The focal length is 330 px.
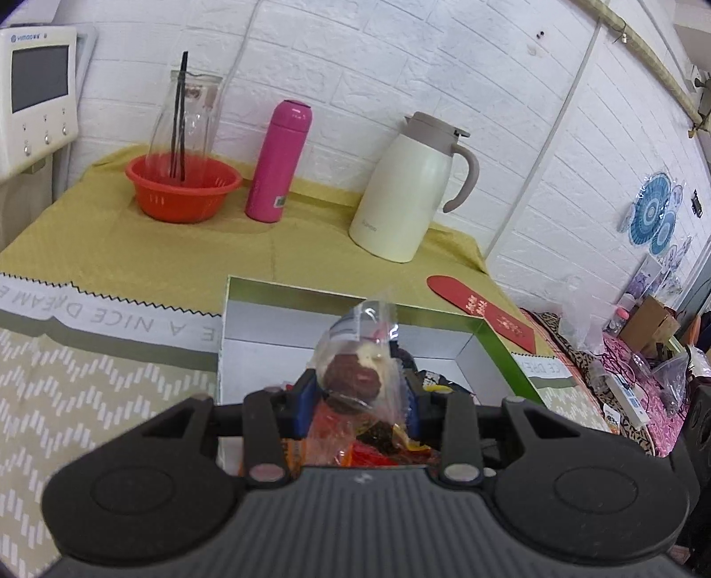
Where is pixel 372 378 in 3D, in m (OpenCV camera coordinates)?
(0.002, 0.035, 0.137)

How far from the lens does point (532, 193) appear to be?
0.71m

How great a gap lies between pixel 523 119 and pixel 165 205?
70.1cm

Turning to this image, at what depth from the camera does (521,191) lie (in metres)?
0.70

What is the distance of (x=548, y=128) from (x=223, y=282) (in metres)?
0.74

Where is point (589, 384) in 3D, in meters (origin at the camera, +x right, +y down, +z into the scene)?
(0.580, 0.231, 0.695)

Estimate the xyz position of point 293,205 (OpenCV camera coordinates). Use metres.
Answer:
(-0.131, -0.162, 0.566)

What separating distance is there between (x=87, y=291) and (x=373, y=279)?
15.07 inches

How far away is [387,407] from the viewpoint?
0.442 ft

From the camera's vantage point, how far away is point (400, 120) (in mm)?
548

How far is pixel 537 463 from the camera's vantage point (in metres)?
0.06

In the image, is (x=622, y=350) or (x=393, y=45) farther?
(x=622, y=350)

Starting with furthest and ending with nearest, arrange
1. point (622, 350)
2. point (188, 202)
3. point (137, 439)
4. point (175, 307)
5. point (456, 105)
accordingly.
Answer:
point (622, 350) > point (456, 105) > point (188, 202) > point (175, 307) > point (137, 439)

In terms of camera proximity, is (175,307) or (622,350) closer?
(175,307)

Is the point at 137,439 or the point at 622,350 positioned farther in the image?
the point at 622,350

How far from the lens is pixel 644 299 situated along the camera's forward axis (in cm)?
114.5

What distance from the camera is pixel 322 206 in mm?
601

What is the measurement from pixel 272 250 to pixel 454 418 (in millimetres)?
404

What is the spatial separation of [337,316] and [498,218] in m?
0.59

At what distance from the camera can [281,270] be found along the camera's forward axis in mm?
414

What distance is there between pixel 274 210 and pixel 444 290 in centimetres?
31.3

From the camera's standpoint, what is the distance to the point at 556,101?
0.57 meters

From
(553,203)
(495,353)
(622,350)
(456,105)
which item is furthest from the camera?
(622,350)
